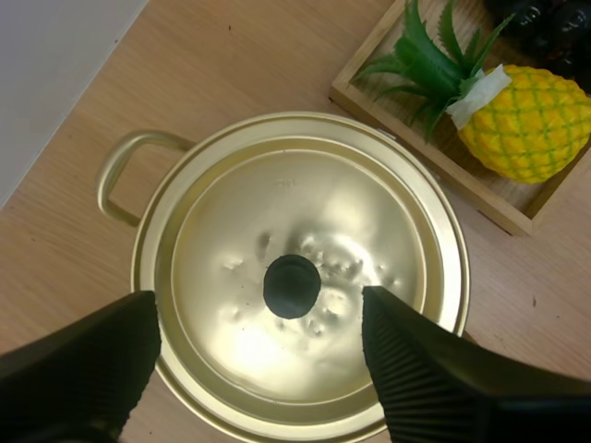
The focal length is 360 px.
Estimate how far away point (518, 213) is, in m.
0.224
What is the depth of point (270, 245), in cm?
18.3
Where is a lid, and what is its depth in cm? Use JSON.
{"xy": [369, 230], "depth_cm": 18.3}
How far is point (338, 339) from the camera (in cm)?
18.3
